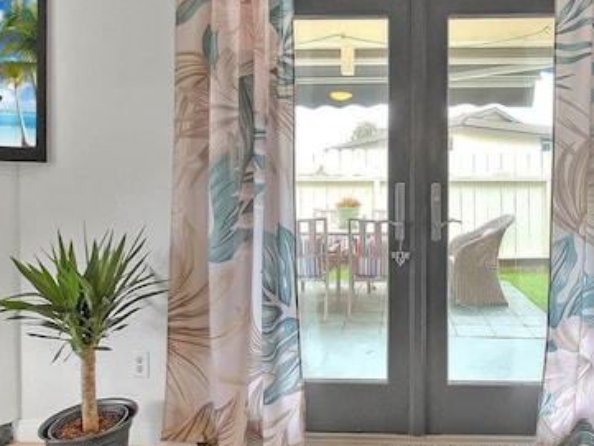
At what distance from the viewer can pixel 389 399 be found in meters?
2.15

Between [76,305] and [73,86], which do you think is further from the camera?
[73,86]

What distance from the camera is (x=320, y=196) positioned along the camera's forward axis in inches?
85.5

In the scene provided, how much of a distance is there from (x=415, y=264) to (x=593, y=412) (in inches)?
37.0

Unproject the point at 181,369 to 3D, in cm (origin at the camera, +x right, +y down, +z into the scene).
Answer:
(-47, 62, 213)

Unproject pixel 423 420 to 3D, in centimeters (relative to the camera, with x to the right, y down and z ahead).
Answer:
(60, 91, 211)

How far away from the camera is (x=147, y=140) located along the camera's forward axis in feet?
7.27

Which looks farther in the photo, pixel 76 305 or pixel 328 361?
pixel 328 361

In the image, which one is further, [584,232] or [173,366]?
[173,366]

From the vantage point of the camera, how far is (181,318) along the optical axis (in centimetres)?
210

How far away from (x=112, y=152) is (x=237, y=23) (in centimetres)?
84

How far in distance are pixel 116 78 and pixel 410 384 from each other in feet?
6.39

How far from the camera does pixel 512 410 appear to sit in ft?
6.63

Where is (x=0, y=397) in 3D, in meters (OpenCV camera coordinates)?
(-1.30, 0.78, 2.41)

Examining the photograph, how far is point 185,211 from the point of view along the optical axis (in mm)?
2053

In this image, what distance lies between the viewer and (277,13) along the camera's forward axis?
189cm

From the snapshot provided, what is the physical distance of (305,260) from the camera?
2226mm

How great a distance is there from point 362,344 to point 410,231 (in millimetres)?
597

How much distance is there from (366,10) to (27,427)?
8.12 feet

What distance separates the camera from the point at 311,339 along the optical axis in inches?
88.8

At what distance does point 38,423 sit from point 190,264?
109 cm
